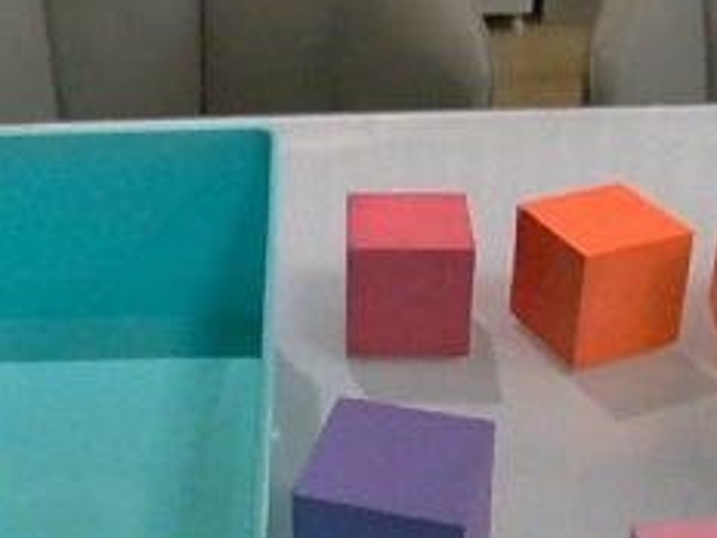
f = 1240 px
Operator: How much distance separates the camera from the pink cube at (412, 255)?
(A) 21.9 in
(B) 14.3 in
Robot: (A) 21.9 in
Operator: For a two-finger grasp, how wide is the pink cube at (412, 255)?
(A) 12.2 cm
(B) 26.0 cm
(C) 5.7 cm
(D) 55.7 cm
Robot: (C) 5.7 cm
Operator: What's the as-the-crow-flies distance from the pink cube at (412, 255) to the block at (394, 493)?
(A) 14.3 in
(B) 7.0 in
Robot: (B) 7.0 in
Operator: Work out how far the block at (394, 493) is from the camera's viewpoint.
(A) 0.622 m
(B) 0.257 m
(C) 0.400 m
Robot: (C) 0.400 m
